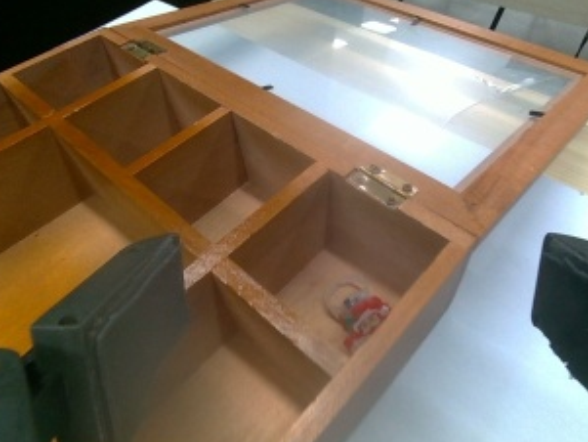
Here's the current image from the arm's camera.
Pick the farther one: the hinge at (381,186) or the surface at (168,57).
The surface at (168,57)

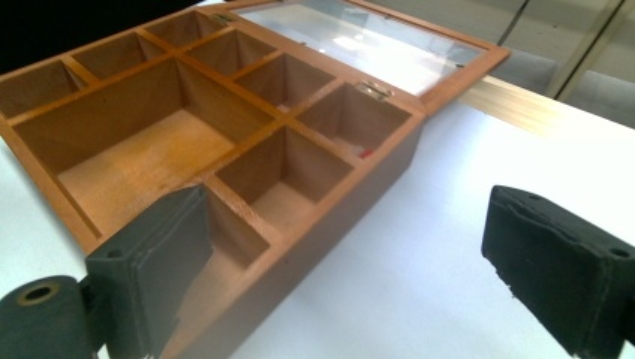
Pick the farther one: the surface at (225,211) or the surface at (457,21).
The surface at (457,21)

